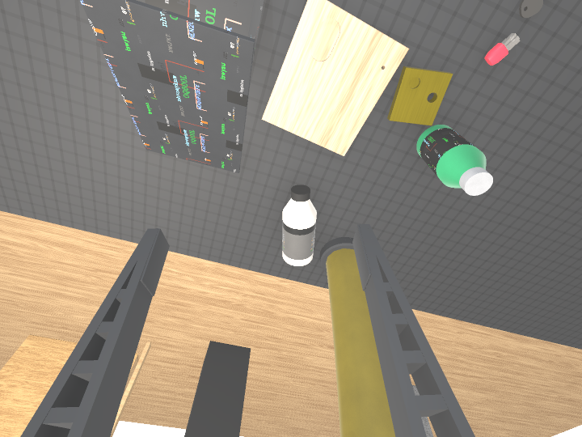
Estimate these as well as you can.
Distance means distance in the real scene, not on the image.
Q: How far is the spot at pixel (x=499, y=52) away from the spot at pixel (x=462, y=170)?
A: 15.1 centimeters
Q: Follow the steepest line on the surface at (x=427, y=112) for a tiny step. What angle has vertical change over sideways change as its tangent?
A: 0°
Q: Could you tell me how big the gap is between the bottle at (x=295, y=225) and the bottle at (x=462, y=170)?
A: 16.7 centimeters
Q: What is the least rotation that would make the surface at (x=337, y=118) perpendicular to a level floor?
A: 90°
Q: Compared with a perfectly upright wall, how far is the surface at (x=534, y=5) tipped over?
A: 90°
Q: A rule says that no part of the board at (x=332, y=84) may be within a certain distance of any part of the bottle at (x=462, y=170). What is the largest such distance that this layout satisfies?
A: 8.8 centimeters
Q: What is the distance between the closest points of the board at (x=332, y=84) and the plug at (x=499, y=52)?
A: 9.7 centimeters
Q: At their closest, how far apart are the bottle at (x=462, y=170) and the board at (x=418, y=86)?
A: 0.7 centimeters
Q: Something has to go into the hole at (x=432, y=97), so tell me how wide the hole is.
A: 1.3 centimeters
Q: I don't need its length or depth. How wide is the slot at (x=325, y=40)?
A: 2.5 centimeters
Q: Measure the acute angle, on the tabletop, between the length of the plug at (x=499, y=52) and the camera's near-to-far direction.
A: 40°
